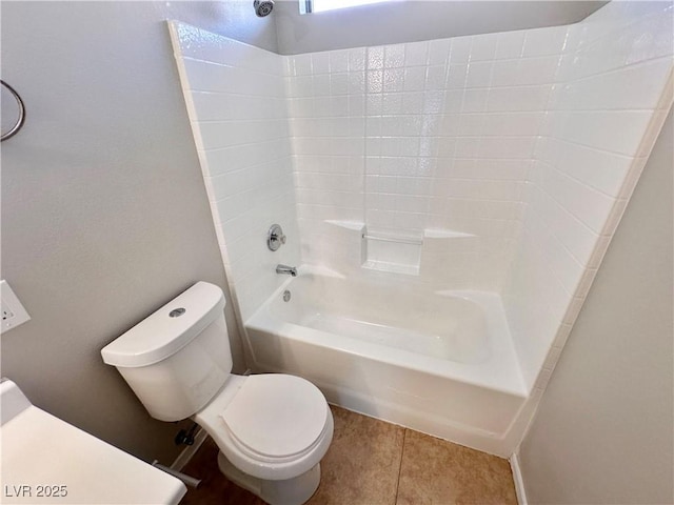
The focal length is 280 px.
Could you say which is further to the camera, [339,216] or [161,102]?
[339,216]

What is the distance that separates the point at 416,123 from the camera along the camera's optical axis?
140 centimetres

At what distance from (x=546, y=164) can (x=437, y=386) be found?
1.06 m

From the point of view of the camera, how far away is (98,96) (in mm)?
763

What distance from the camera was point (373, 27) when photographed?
132 centimetres

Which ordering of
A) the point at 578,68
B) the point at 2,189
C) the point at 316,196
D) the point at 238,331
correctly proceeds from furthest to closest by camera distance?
1. the point at 316,196
2. the point at 238,331
3. the point at 578,68
4. the point at 2,189

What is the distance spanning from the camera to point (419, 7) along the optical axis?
1235mm

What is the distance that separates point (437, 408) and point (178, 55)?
1.71m

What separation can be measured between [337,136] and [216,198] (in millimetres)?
767

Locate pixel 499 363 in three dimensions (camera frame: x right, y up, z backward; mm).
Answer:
(684, -467, -1173)

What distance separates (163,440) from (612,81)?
6.56 feet

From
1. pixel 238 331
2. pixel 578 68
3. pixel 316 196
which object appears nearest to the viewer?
pixel 578 68

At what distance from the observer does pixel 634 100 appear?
701 millimetres

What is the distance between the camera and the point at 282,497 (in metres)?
1.09

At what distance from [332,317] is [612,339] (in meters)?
1.44

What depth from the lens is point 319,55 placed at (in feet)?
4.64

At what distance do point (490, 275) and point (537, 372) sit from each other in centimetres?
66

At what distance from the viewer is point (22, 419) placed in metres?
0.65

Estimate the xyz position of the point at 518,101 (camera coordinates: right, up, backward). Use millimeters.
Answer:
(804, 669, -1235)

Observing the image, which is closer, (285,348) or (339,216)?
(285,348)

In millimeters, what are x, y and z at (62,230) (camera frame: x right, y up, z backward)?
(-714, 56, -726)

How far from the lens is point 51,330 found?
738 millimetres
